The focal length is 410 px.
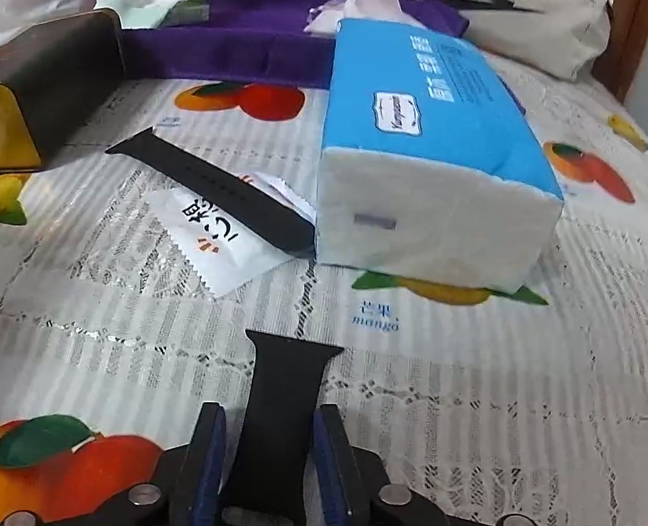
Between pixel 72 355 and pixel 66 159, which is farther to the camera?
pixel 66 159

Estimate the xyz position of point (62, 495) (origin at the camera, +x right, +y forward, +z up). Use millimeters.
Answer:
(-78, 92, -70)

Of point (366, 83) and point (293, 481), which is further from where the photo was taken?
point (366, 83)

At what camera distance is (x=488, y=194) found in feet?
0.420

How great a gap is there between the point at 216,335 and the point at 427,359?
7.4 cm

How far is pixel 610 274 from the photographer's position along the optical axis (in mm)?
183

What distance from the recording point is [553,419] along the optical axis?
0.127 meters

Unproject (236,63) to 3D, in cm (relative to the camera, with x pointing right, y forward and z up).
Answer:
(-5.5, 25.5, 13.8)

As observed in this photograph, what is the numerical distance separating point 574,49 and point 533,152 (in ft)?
1.250

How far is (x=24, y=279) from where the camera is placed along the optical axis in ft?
0.466

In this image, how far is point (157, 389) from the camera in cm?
12.1

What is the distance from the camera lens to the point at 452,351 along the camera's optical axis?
0.142 metres

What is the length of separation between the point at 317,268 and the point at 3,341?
129mm

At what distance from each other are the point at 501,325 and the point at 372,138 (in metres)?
0.088

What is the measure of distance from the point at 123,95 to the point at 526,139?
250 millimetres

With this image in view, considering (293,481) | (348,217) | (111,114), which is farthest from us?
(111,114)

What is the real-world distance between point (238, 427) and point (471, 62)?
0.196 m

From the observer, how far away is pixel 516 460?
0.384 ft

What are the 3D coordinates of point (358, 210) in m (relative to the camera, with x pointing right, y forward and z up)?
(0.012, 0.140, 0.018)

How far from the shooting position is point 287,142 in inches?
8.67

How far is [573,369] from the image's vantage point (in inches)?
5.61

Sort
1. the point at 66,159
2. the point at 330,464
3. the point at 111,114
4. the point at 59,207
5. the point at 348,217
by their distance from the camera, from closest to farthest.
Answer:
the point at 330,464 → the point at 348,217 → the point at 59,207 → the point at 66,159 → the point at 111,114

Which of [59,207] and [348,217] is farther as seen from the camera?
[59,207]
